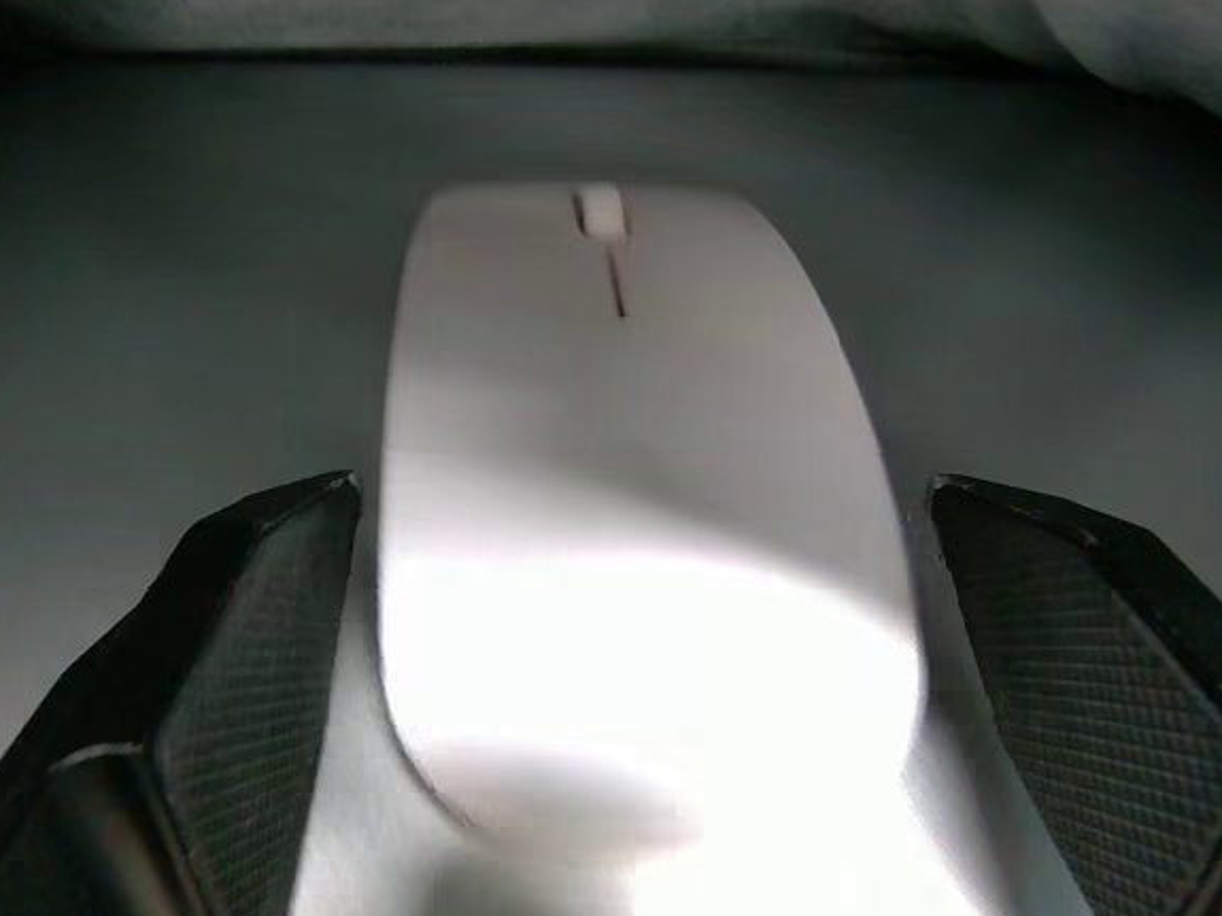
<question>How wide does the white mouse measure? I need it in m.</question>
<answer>0.054</answer>
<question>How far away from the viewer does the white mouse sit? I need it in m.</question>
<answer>0.076</answer>
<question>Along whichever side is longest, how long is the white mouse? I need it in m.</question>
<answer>0.086</answer>
